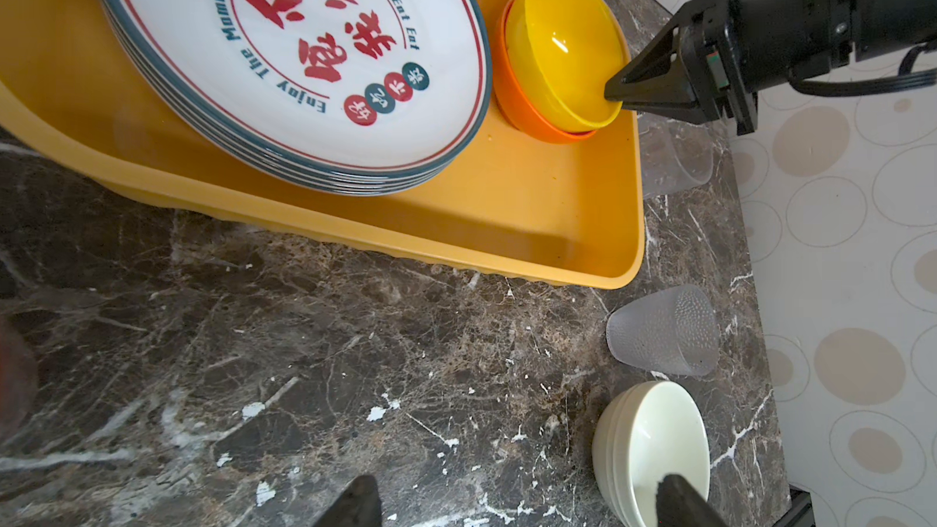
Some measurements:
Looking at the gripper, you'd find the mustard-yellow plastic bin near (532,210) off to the right in this shot.
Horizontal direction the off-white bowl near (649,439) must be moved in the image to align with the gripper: left.
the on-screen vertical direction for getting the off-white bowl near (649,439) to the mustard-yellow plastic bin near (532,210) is up
